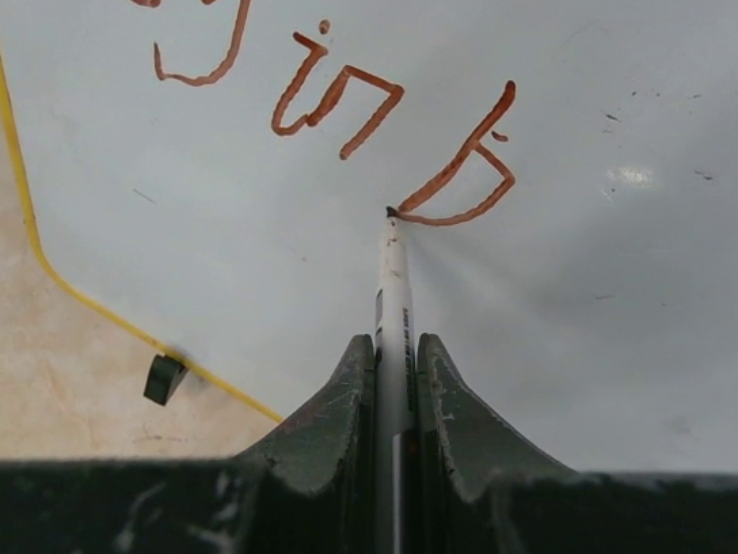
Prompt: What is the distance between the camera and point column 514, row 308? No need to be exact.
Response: approximately 0.19 metres

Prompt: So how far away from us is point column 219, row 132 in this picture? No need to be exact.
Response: approximately 0.20 metres

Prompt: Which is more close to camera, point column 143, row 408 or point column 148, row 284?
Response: point column 148, row 284

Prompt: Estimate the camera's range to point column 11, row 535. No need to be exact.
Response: approximately 0.03 metres

